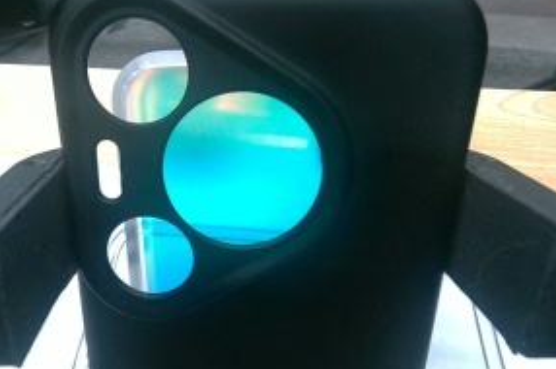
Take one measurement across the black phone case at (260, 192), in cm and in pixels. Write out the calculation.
Real size ≈ 7.8 cm
Endpoints: (70, 192), (459, 192)
Apparent size = 459 − 70 = 389 px
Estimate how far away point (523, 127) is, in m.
0.258
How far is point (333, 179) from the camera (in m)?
0.082
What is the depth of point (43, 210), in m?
0.079
